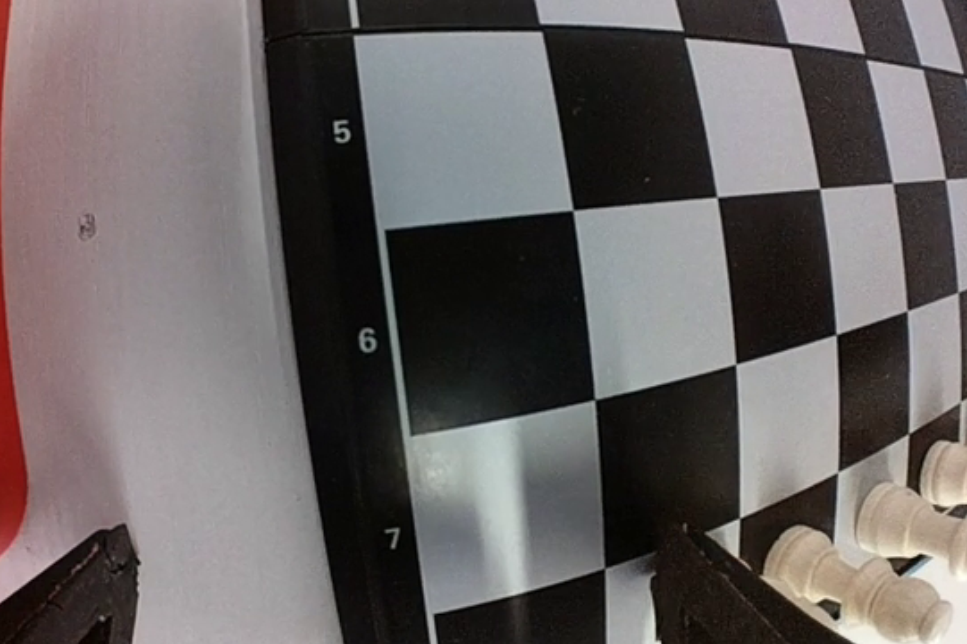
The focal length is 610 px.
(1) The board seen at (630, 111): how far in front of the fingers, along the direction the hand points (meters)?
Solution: 0.041 m
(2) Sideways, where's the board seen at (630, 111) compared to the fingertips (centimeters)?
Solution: Right 4.2 cm
